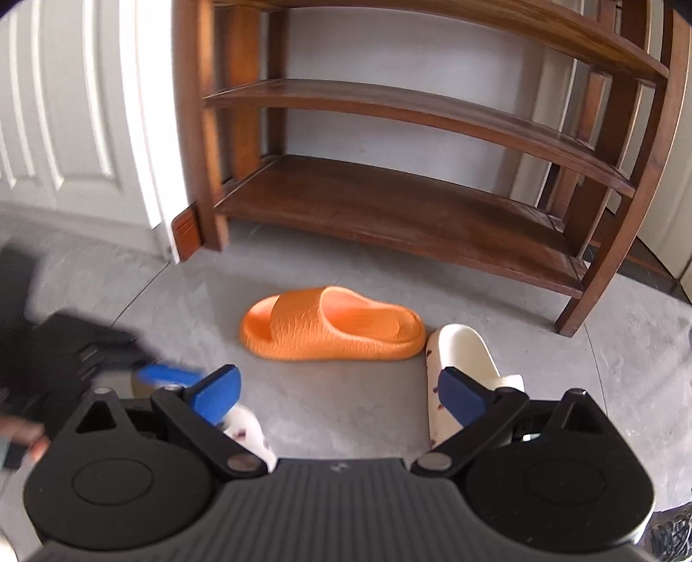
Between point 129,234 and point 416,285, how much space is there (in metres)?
0.548

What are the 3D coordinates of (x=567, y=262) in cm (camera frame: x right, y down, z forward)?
(39.1, -5.1, 45.6)

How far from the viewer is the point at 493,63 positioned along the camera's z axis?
46.7cm

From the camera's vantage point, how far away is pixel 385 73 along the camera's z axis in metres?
0.548

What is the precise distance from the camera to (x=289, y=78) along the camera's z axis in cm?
59.5

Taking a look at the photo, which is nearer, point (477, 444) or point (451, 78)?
point (477, 444)

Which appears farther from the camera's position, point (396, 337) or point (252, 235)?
point (252, 235)

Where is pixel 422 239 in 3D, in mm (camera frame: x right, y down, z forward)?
(121, -77, 462)

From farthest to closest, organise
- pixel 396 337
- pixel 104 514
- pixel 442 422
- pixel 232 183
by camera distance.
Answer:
pixel 232 183 → pixel 396 337 → pixel 442 422 → pixel 104 514

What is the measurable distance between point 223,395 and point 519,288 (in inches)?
22.88

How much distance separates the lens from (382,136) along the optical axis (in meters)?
0.642

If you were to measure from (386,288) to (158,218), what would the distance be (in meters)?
0.402

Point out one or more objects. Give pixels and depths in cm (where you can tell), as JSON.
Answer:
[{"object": "white panelled door", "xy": [65, 130]}, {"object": "orange slide", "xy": [333, 329], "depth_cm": 38.1}, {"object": "wooden shoe rack", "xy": [389, 208], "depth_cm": 52.6}, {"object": "cream slide", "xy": [467, 368]}]

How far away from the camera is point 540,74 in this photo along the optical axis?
44.1 cm

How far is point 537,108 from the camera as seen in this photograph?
48.6cm

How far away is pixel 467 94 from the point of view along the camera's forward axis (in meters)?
0.529

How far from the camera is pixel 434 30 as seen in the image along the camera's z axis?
0.458 m

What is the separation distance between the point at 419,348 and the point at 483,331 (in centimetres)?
12.3
